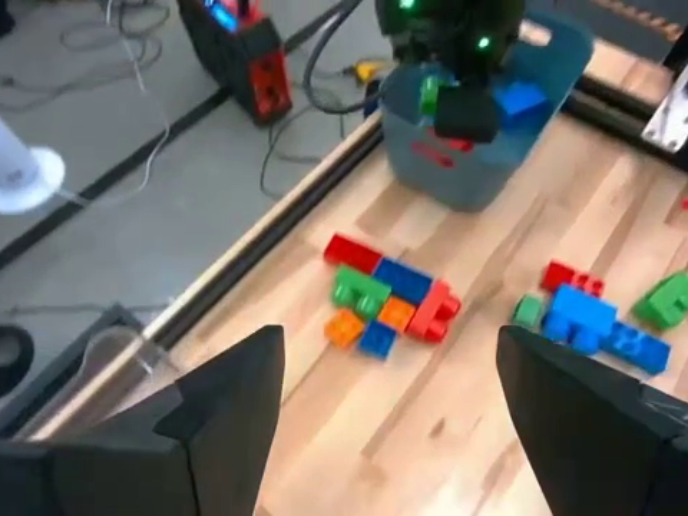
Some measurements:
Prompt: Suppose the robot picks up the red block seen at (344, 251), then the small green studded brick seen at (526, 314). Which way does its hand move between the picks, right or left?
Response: right

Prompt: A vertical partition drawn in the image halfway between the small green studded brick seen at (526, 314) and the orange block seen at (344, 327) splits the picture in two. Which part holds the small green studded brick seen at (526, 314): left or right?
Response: right

